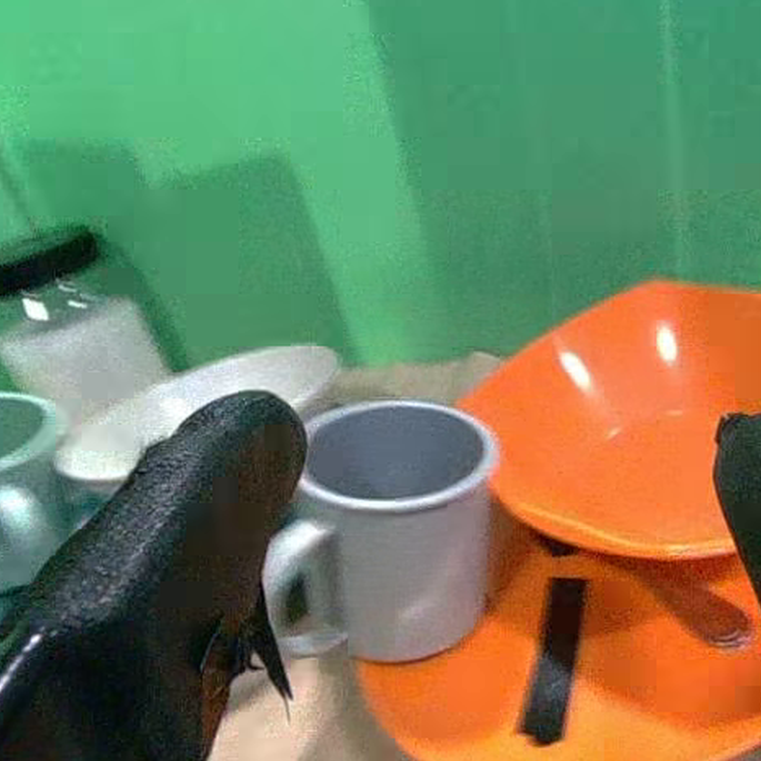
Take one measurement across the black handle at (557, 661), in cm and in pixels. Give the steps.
Real size ≈ 1.5 cm
Endpoints: (537, 657), (576, 665)
Size in pixels = √((576 - 537)² + (665 - 657)²) = 40 px
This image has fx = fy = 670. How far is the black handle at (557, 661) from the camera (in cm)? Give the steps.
Depth = focal length × real size / size in pixels = 670 × 1.5 / 40 = 25.1 cm
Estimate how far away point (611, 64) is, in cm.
37.0
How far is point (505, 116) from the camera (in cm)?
40.1
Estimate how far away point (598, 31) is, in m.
0.363
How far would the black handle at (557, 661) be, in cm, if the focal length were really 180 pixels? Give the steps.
Depth = focal length × real size / size in pixels = 180 × 1.5 / 40 = 6.8 cm
